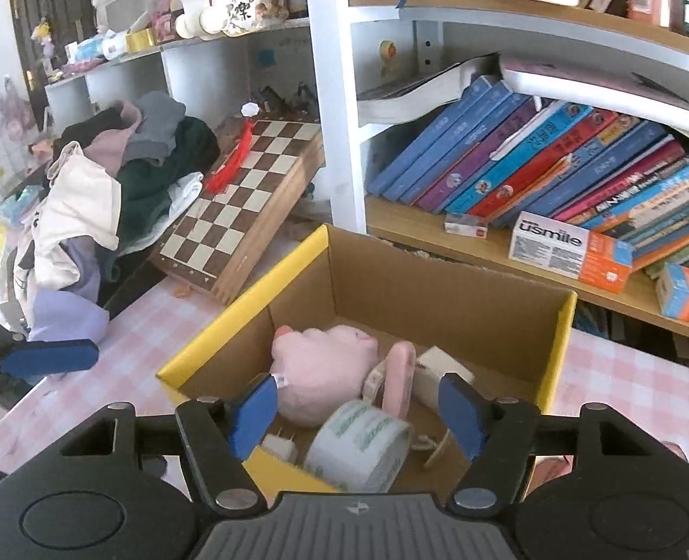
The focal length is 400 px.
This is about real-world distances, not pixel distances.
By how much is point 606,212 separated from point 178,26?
1.836 feet

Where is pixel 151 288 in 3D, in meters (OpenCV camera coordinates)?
(-0.273, 0.012, 0.528)

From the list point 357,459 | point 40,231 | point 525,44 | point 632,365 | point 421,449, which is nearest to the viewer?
point 357,459

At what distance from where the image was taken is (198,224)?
0.509m

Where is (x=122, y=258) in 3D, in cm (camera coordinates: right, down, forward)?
(-31.2, -3.2, 51.1)

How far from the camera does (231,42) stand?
0.720 m

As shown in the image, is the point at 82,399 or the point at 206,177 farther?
the point at 206,177

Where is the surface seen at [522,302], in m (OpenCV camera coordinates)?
(0.145, 0.018, 0.310)

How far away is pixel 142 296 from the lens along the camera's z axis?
1.703 feet

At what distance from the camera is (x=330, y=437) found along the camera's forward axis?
24.8cm

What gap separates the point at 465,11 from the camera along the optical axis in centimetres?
38.7

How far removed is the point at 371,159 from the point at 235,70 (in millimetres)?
454

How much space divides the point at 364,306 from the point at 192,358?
0.197 metres

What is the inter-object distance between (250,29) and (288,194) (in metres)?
0.224

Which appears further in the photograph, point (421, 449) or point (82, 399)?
point (82, 399)

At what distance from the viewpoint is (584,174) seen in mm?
391

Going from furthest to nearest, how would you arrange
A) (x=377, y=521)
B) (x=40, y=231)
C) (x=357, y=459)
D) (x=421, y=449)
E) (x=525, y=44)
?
(x=525, y=44)
(x=40, y=231)
(x=421, y=449)
(x=357, y=459)
(x=377, y=521)

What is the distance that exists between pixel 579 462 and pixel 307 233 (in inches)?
22.75

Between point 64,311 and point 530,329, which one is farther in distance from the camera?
point 64,311

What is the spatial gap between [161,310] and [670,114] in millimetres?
592

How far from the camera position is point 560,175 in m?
0.405

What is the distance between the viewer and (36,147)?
1.642 metres

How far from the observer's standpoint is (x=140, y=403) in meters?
0.375
